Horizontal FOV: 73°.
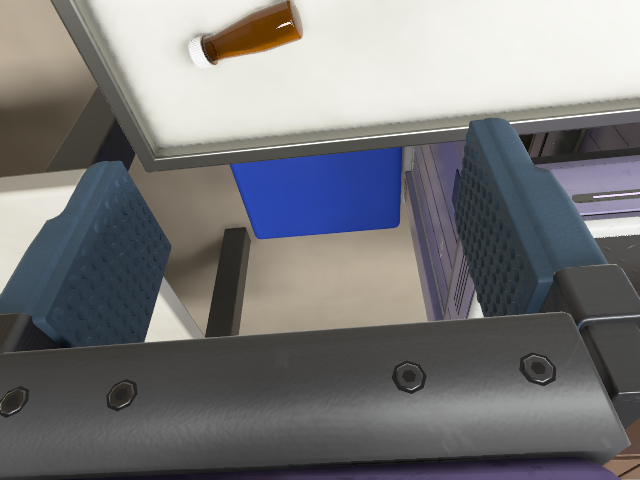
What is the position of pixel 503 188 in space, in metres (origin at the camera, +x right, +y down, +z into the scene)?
(0.040, -0.011, 0.094)

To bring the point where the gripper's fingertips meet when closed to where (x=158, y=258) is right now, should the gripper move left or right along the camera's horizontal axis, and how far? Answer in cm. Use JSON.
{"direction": "left", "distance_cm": 4.5}

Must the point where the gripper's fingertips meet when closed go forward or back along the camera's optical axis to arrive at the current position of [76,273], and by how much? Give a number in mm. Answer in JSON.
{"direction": "back", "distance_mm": 33}

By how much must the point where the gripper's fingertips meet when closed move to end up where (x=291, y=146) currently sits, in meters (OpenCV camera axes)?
(-0.034, -0.117, 0.475)

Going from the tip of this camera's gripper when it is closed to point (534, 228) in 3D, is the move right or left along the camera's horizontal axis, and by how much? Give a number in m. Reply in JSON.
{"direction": "right", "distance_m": 0.049}

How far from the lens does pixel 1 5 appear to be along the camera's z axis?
1.214m

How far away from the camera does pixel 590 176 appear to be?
0.578m

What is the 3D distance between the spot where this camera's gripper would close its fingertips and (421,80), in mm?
487

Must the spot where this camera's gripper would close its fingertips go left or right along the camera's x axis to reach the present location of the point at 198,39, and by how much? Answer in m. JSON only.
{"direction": "left", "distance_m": 0.133}

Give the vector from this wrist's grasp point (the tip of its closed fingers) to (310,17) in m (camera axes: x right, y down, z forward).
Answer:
(-0.005, -0.242, 0.366)

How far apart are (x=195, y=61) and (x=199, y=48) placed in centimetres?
1.6

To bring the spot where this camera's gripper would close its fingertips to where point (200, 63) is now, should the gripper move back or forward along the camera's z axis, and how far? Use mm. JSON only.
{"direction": "forward", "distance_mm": 373}

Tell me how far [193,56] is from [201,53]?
0.011 metres

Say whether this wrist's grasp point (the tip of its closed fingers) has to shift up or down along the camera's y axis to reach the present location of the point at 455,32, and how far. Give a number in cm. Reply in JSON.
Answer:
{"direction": "up", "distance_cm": 23.2}

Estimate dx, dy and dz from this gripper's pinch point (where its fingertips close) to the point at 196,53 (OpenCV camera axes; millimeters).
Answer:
(-136, -200, 364)

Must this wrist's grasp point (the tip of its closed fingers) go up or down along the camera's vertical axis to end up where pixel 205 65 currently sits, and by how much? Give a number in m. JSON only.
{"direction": "up", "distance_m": 0.191}

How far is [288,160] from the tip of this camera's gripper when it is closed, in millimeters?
963

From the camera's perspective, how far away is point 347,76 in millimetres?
552

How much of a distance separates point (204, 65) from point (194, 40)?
0.028 meters

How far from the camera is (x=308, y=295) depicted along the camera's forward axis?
2.358 meters
